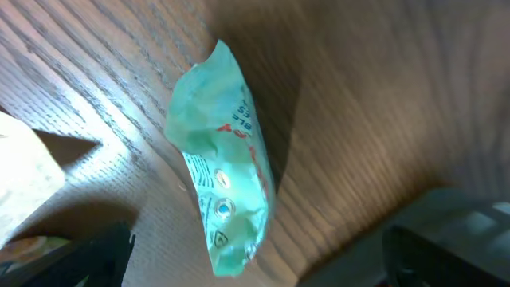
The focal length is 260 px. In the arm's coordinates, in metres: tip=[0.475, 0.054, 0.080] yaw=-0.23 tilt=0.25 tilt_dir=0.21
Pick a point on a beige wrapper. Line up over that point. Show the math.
Beige wrapper: at (25, 183)
Where the gripper would land: (236, 182)
Offset right in the picture ≈ -0.113 m
Offset up in the picture ≈ -0.005 m
Picture right, in the arm's axes = (cos(yaw), sin(yaw)) = (cos(-0.23), sin(-0.23)) = (0.974, -0.228)
Picture up, in the arm's axes = (-sin(yaw), cos(yaw)) = (0.228, 0.974)
Move = offset right × picture right + offset up × picture up = -0.113 × (0.974, -0.228) + (-0.005) × (0.228, 0.974) = (-0.111, 0.021) m
New position = tip + move = (0.475, 0.054) + (-0.111, 0.021) = (0.364, 0.075) m
Distance to move = √((-0.111)² + 0.021²) = 0.113 m
Lined up already (within 0.02 m)? 0.113 ≥ 0.02, so no
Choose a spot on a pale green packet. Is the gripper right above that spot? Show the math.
Pale green packet: at (223, 183)
Where the gripper would land: (236, 182)
Offset right in the picture ≈ -0.005 m
Offset up in the picture ≈ -0.007 m
Picture right, in the arm's axes = (cos(yaw), sin(yaw)) = (cos(-0.23), sin(-0.23)) = (0.974, -0.228)
Picture up, in the arm's axes = (-sin(yaw), cos(yaw)) = (0.228, 0.974)
Move = offset right × picture right + offset up × picture up = -0.005 × (0.974, -0.228) + (-0.007) × (0.228, 0.974) = (-0.006, -0.006) m
New position = tip + move = (0.475, 0.054) + (-0.006, -0.006) = (0.469, 0.048) m
Distance to move = √((-0.006)² + (-0.006)²) = 0.008 m
Lined up (within 0.02 m)? 0.008 < 0.02, so yes
